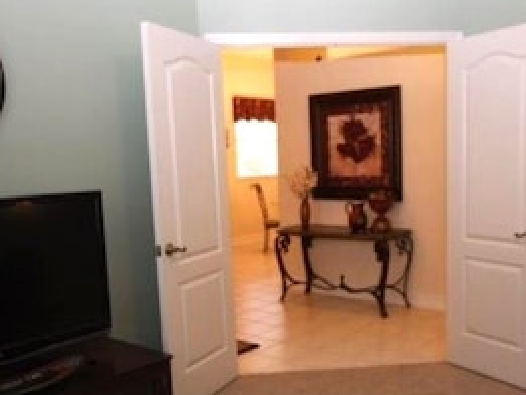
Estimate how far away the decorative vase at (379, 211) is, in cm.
493.8
